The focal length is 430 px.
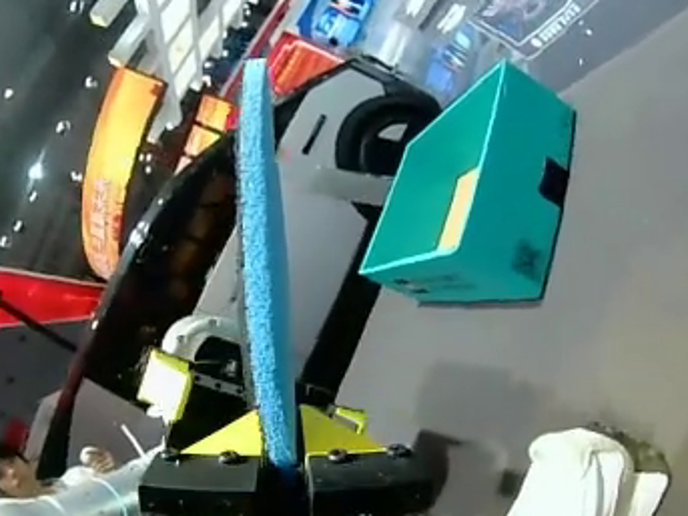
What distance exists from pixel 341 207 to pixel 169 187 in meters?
1.170

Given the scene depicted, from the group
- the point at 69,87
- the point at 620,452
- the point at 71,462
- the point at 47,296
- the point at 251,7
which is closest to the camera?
the point at 620,452

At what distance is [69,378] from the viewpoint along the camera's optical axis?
7.798 feet

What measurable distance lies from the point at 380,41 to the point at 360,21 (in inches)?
27.81

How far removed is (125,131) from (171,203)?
4.368 metres

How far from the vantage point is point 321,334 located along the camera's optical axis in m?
2.732

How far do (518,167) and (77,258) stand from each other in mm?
7608

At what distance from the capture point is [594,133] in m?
0.494

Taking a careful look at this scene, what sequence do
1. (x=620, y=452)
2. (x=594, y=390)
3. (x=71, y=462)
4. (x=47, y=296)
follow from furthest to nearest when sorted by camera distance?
(x=47, y=296), (x=71, y=462), (x=594, y=390), (x=620, y=452)

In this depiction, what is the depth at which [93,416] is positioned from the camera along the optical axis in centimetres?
231.6

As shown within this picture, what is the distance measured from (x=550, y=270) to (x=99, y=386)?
275.1 cm

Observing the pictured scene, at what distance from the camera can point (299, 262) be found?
2.753 meters

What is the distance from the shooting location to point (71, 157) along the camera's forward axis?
5779 millimetres

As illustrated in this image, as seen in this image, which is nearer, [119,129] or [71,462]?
[71,462]

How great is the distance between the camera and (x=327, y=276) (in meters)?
2.794

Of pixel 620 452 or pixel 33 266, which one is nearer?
pixel 620 452

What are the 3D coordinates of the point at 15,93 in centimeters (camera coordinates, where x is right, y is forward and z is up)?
(-434.1, 415.1, 227.7)

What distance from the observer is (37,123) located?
4.791 metres

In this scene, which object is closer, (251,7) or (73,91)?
(73,91)

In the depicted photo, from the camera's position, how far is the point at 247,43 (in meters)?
6.905

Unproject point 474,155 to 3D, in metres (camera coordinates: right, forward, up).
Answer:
(0.255, 0.780, 0.194)

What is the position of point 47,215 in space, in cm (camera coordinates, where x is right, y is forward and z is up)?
(-482.6, 572.6, 70.7)

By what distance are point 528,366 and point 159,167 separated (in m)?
6.781
